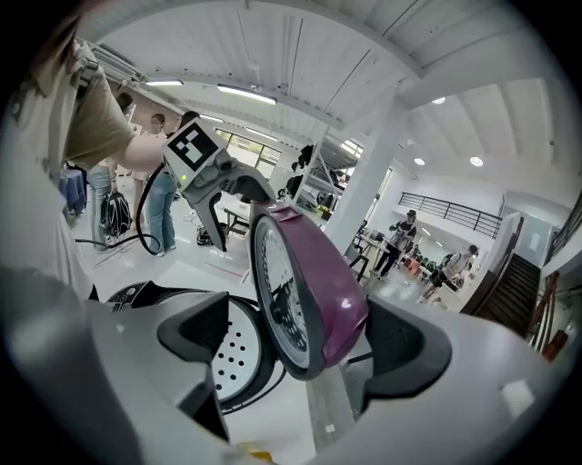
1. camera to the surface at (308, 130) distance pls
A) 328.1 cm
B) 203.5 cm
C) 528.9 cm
A
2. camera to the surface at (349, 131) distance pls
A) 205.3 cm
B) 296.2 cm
A
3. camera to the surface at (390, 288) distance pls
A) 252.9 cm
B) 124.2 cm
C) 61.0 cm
A
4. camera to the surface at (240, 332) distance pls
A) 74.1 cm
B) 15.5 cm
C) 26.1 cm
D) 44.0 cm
C
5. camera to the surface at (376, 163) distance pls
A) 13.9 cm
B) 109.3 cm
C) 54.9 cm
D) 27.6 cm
B
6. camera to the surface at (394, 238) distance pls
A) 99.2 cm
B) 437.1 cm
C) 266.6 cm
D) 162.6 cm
C
